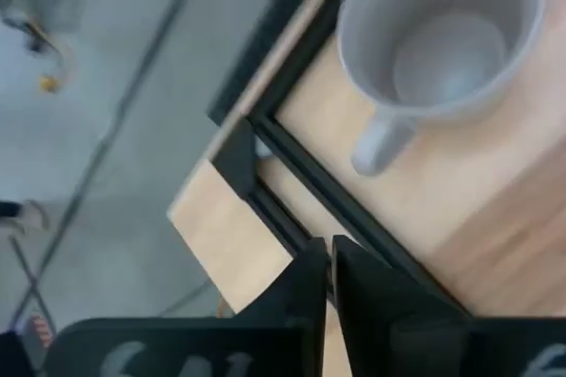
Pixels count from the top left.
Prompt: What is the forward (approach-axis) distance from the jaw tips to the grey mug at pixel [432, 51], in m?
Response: 0.190m.

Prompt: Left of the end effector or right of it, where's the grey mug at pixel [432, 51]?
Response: Right.

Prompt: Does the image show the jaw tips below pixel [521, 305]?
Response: No.

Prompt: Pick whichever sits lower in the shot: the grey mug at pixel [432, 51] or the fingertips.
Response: The fingertips.

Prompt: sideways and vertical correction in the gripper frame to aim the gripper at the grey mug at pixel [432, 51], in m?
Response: 0.097m to the right; 0.068m up.

